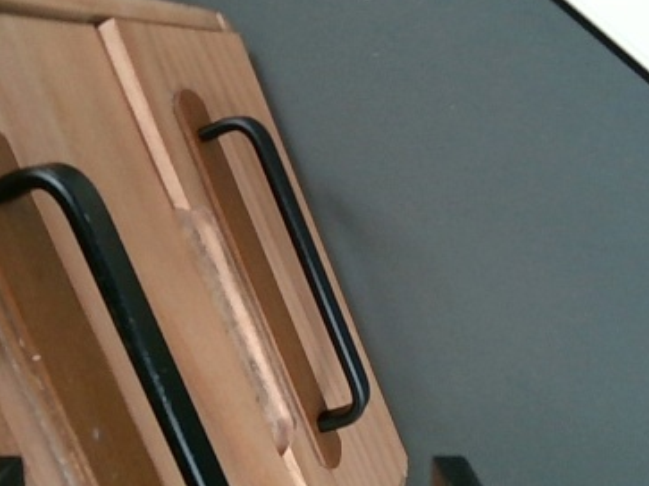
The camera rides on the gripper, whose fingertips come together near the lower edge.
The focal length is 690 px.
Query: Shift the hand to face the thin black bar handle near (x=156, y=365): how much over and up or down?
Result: left: 2.3 centimeters, then up: 0.6 centimeters
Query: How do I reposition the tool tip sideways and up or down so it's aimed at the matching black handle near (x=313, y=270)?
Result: right: 3.3 centimeters, then up: 1.0 centimeters
